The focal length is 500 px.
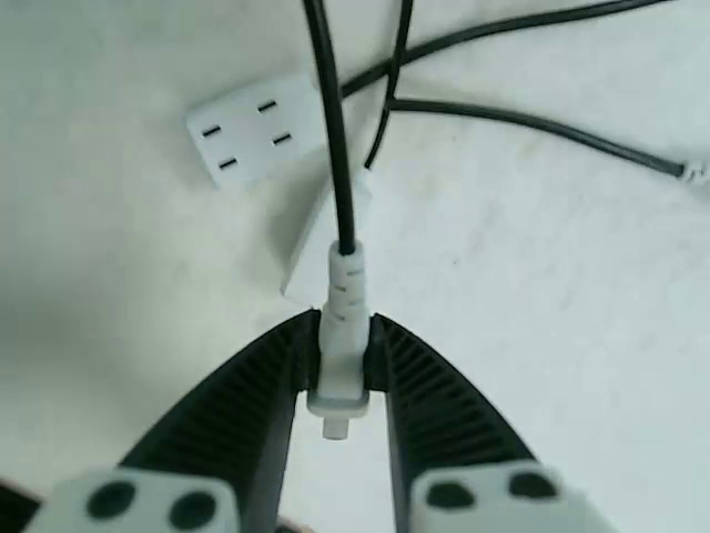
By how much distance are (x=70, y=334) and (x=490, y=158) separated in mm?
191

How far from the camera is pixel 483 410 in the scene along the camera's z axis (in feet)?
0.315

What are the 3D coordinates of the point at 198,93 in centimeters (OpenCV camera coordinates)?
(-6.4, -6.5, 19.0)

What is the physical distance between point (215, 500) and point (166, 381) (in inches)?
6.47

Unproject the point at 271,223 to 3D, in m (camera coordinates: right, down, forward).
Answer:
(-0.039, -0.018, 0.206)

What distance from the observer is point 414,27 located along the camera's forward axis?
0.189m

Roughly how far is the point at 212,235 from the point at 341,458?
0.120m

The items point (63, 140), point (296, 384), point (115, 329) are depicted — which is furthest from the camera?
point (115, 329)

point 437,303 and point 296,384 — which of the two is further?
point 437,303

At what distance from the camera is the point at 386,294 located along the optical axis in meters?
0.218

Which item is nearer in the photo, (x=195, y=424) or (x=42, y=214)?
(x=195, y=424)

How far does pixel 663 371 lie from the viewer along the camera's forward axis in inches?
9.43

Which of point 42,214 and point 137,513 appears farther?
point 42,214

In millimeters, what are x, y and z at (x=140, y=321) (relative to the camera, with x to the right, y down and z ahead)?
(-96, 23, 213)

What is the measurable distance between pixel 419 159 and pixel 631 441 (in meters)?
0.176

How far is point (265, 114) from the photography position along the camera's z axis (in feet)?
0.576

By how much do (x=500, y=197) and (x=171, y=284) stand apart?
143 millimetres

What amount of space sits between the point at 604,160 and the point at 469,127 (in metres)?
0.059

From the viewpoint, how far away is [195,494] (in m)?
0.073

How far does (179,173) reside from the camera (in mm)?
198

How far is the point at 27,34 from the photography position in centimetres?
18.0

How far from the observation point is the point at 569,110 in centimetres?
20.2

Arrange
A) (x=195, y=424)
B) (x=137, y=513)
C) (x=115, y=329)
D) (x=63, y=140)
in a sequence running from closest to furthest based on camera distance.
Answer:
(x=137, y=513), (x=195, y=424), (x=63, y=140), (x=115, y=329)
